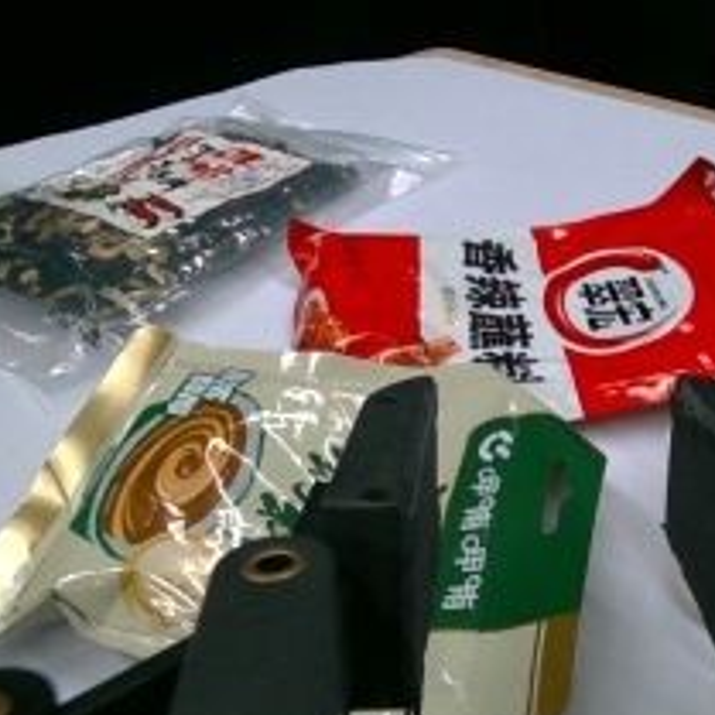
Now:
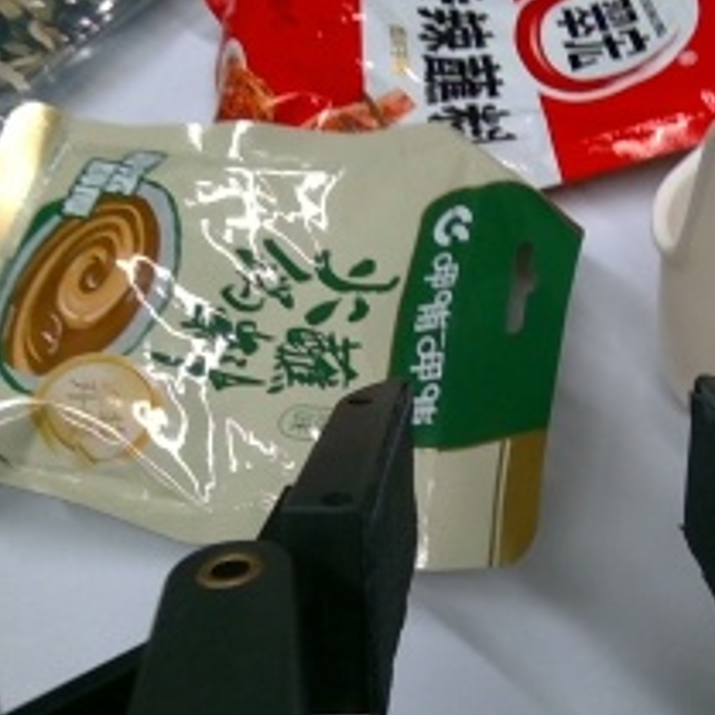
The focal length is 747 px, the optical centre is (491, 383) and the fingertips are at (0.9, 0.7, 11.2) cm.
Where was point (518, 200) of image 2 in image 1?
[551, 427]
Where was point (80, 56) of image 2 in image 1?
[183, 292]
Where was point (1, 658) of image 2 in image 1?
out of view
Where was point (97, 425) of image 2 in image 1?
[174, 593]
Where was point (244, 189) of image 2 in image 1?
[319, 405]
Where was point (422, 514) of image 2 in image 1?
[461, 688]
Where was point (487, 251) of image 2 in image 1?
[526, 466]
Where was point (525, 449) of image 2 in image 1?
[560, 629]
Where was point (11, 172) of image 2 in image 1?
[124, 378]
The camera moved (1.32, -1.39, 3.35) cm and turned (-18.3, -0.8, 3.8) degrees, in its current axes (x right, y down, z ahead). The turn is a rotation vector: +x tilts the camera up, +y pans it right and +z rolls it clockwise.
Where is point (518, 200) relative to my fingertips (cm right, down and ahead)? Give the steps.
In image 1: (551, 427)
Lens distortion: small
Without the rotation = (551, 427) rotated by (18.3, 0.8, -3.8) degrees = (559, 179)
Shift in x = 559 - 518 = 41 px
Pixels from centre = 559 - 491 = 68 px
Depth = (focal length × move right - pixels from centre × move ahead) / shift = (747 × 1.32 - 68 × 3.35) / 41 = (986.04 - 227.8) / 41 = 758.24 / 41 = 18.5 cm
Right of the camera = (x - centre x) × depth / focal length = (518 - 491) × 18.5 / 747 = 0.7 cm
Down from the camera = (y - centre y) × depth / focal length = (200 - 383) × 18.5 / 747 = -4.5 cm
Offset = (right, down, depth) - fingertips = (0.7, -4.5, 18.5) - (0.9, 0.7, 11.2) = (-0.2, -5.2, 7.3) cm
If I closed now, would that point be between the fingertips? no
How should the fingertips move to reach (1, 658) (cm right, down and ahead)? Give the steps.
In image 1: out of view, so can't triangulate
Depth by eye ≈ 16.3 cm
Right of the camera = (x - centre x) × depth / focal length = (1 - 491) × 16.3 / 747 = -10.7 cm
Down from the camera = (y - centre y) × depth / focal length = (658 - 383) × 16.3 / 747 = 6.0 cm
Offset = (right, down, depth) - fingertips = (-10.7, 6.0, 16.3) - (0.9, 0.7, 11.2) = (-11.6, 5.3, 5.1) cm
If I closed now, would that point be between the fingertips? no
